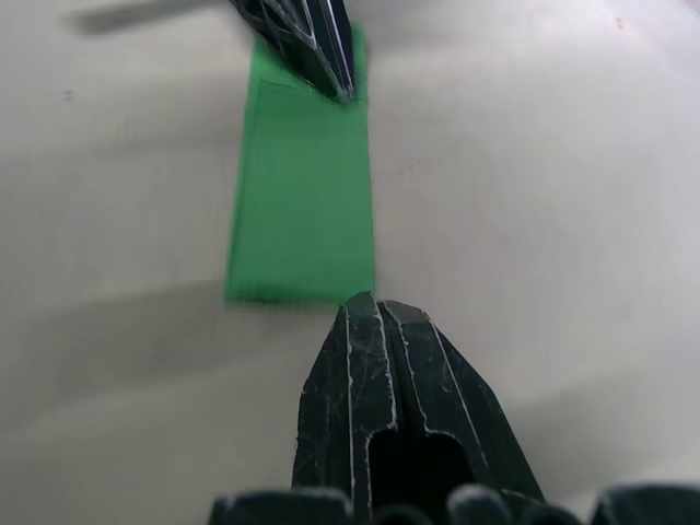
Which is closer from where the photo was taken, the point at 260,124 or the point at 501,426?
the point at 501,426

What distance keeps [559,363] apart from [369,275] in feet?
0.172

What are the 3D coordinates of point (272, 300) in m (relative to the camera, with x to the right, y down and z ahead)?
(-0.019, 0.010, 0.102)

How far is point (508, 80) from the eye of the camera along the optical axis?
0.155m

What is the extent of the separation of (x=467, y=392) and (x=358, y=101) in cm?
10.2

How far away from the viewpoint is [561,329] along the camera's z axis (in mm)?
111

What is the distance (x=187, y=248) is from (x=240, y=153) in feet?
0.106

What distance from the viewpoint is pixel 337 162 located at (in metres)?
0.122

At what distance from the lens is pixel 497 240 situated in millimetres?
122

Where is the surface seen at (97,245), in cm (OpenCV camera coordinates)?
(-6.2, -0.3, 10.3)

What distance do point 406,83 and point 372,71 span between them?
12 millimetres

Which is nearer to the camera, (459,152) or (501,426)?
(501,426)

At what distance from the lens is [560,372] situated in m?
0.105

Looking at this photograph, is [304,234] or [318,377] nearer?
[318,377]

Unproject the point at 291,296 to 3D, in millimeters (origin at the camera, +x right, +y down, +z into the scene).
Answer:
(-14, 9, 103)

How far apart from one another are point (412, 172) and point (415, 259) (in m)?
0.029

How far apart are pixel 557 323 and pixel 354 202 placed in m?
0.062

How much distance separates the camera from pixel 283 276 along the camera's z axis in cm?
10.6

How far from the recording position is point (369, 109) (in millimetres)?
136

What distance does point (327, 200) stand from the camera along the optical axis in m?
0.116

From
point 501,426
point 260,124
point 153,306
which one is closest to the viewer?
point 501,426

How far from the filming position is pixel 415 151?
132 mm

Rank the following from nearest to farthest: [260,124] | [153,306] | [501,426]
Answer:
1. [501,426]
2. [153,306]
3. [260,124]
